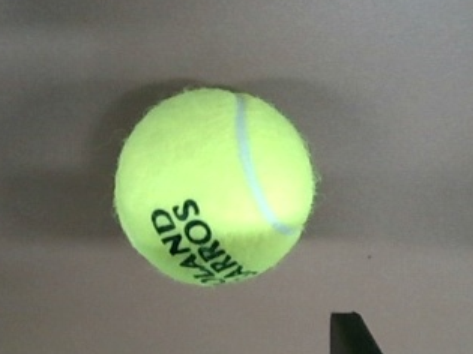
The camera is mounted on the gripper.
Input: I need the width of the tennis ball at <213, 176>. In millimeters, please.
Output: Approx. 65 millimeters
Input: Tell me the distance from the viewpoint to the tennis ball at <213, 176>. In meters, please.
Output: Approx. 0.177 meters
